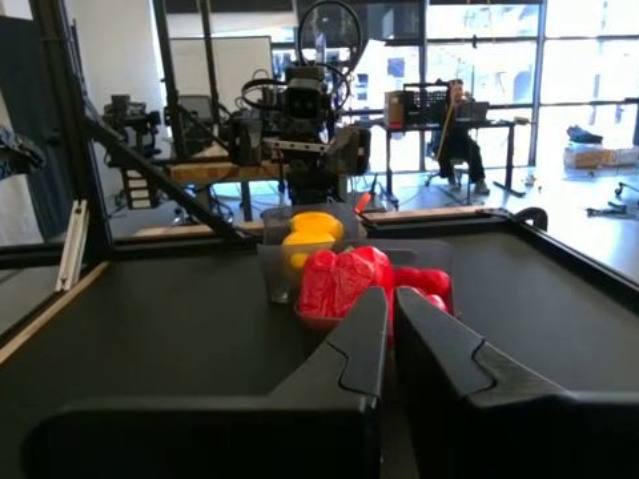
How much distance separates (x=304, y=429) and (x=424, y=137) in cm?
375.3

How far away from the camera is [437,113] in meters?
3.343

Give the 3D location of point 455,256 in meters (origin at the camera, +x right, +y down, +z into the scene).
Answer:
(0.227, 0.028, 0.700)

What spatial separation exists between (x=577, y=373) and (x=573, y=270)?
25.3 cm

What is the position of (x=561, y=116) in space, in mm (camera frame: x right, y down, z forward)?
(2183, -1113, 3715)

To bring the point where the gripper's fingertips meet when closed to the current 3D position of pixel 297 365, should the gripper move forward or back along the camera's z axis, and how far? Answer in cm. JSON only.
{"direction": "forward", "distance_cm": 33.7}

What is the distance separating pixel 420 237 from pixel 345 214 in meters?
0.230

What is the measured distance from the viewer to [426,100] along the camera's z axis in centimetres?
333.3

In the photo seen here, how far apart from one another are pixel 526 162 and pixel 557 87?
0.714 metres

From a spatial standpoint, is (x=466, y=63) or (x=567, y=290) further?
(x=466, y=63)

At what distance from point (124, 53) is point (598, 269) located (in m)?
3.614

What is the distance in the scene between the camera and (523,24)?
140.15 inches

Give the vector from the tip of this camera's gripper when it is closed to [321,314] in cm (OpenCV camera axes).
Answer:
(-1.7, 4.3, 25.0)

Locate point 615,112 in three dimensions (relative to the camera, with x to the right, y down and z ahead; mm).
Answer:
(2700, -1160, 3698)

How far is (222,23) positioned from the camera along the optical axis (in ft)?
11.480

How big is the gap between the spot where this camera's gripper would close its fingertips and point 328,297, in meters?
0.252

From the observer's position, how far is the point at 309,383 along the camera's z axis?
0.203 ft

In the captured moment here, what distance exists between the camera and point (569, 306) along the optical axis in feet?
1.659

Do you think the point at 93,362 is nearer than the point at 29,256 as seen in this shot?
Yes

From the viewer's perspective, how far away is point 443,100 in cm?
332.3

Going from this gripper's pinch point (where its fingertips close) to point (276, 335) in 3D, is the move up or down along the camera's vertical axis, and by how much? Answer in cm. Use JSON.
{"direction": "down", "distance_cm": 9.3}

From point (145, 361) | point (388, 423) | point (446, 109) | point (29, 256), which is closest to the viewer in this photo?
point (388, 423)

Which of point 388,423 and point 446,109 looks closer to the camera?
point 388,423

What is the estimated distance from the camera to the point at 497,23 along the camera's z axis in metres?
3.557

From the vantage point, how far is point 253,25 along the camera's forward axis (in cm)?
352.3

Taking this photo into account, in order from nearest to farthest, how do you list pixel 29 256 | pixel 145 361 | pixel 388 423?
pixel 388 423 < pixel 145 361 < pixel 29 256

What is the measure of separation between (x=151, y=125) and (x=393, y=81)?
2217 mm
